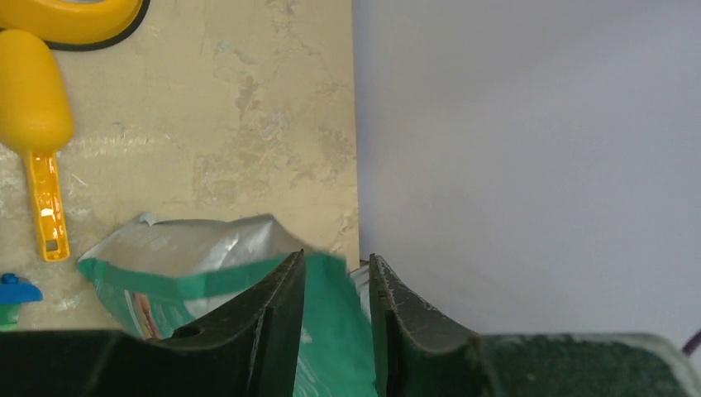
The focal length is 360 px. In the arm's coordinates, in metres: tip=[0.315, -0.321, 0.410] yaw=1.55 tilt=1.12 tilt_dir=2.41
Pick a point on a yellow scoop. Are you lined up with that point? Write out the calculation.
Yellow scoop: at (35, 109)
Going straight down, the gripper lands at: (57, 203)
Offset right in the image: about -0.017 m
Offset up in the image: about 0.093 m
Image right, in the arm's axes = (cos(yaw), sin(yaw)) = (cos(1.55), sin(1.55)) = (0.021, 1.000)
Image up, in the arm's axes = (-sin(yaw), cos(yaw)) = (-1.000, 0.021)
Move = offset right * image right + offset up * image up = -0.017 * (0.021, 1.000) + 0.093 * (-1.000, 0.021) = (-0.093, -0.015) m
Target = tip + move = (0.315, -0.321) + (-0.093, -0.015) = (0.222, -0.336) m
Length of the move = sqrt((-0.093)^2 + (-0.015)^2) = 0.094 m
Lined up (within 0.02 m)? 0.094 >= 0.02, so no
